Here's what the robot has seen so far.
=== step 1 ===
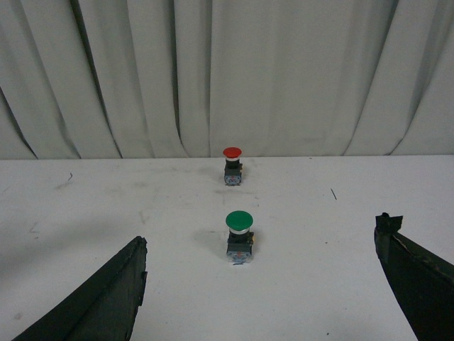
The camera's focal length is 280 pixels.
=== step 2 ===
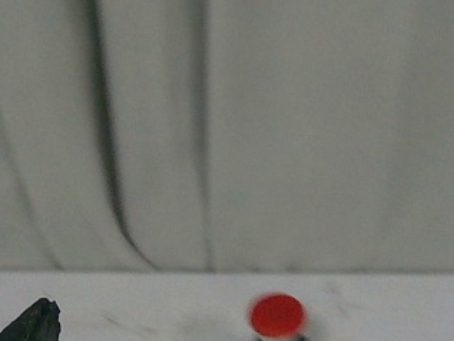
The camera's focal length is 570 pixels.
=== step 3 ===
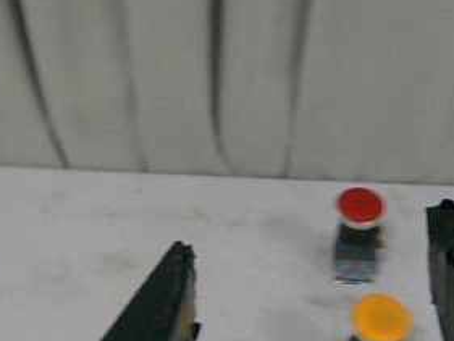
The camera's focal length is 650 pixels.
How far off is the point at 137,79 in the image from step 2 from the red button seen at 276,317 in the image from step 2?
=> 18.0 cm
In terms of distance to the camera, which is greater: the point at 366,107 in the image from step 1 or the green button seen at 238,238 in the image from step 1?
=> The point at 366,107 in the image from step 1
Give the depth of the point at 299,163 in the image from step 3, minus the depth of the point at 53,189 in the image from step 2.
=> 15.9 cm
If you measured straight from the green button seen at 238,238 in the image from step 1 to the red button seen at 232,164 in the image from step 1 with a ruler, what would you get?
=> 21.2 cm
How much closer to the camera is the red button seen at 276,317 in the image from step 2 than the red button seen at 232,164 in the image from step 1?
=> 20.9 cm
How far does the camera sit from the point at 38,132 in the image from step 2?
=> 40.7 cm
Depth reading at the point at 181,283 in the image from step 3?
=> 9.2 cm
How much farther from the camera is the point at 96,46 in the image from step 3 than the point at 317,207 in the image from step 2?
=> 8.0 cm
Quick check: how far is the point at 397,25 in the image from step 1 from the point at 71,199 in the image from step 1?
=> 71.6 cm
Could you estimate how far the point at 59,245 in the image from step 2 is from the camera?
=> 49.4 cm
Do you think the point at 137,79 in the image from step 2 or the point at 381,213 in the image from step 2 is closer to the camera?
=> The point at 137,79 in the image from step 2
